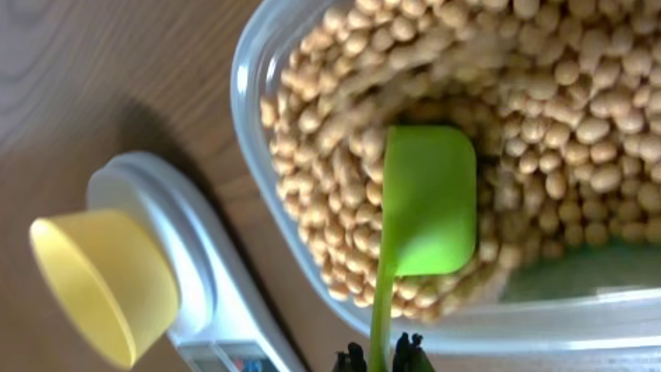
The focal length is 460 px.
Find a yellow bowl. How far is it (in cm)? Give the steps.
Position in the image: (99, 258)
Endpoints: (69, 215), (153, 342)
Span in the image = sqrt((153 - 69)^2 + (342 - 215)^2) = 152 px
True span ≈ 10.0 cm
Distance = focal length * true span / span in the image = 460 * 10.0 / 152 = 30.3 cm
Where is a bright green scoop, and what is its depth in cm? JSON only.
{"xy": [429, 234], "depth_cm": 11.9}
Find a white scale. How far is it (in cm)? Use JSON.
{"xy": [224, 334], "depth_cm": 34.8}
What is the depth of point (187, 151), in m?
0.313
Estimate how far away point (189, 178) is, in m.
0.325
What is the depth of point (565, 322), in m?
0.116
